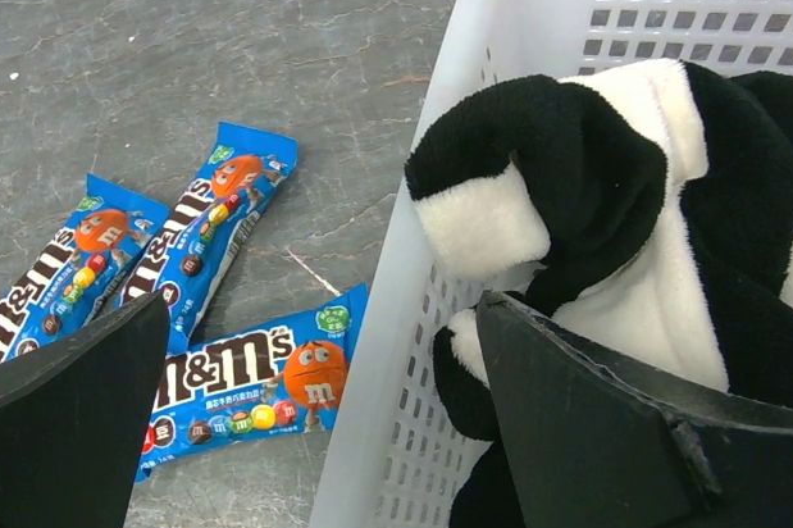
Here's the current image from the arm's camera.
Input: Sweeping your eyes across from the right edge, would the basket at <587, 1> be seen after or before the midpoint?
Output: Before.
Input: If a hook dragged the basket at <587, 1> horizontally until it lined up with the picture's centre, would it move right or left?
Output: Left.
